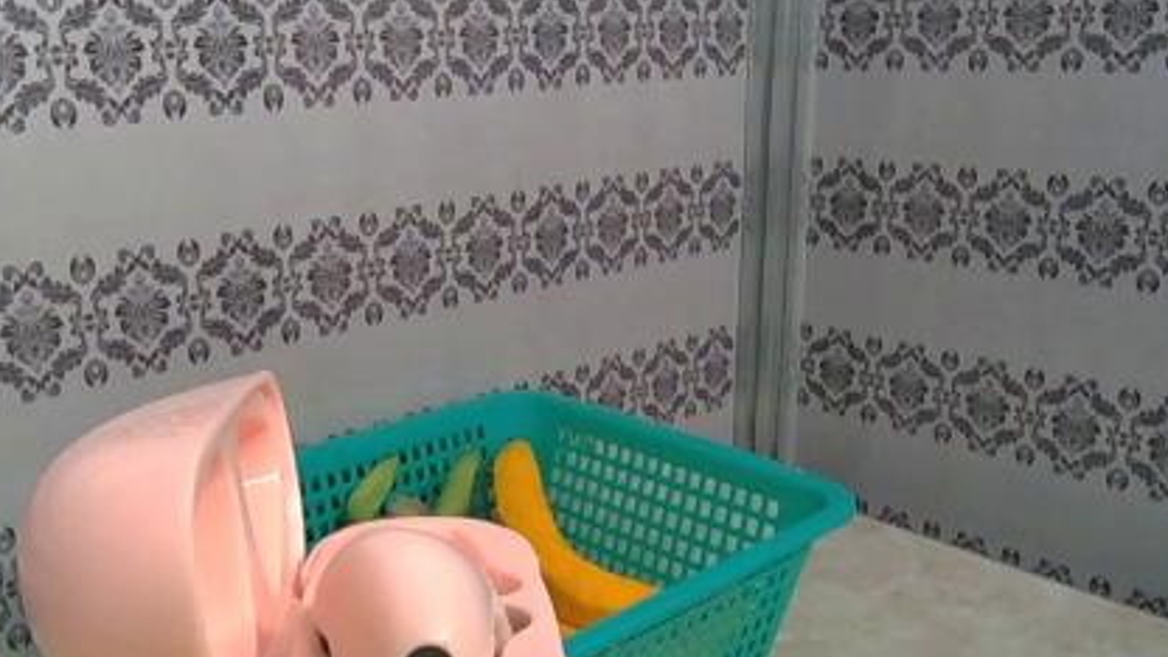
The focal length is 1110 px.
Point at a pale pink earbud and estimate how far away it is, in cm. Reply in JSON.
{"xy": [405, 613], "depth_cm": 6.9}
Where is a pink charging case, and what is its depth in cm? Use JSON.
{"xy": [181, 613], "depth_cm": 6.4}
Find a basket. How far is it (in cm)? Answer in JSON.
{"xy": [675, 509], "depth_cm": 64.8}
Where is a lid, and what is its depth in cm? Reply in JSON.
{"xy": [164, 529], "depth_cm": 6.5}
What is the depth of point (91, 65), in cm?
54.9
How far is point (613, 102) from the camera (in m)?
0.771
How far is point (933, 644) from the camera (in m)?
0.617
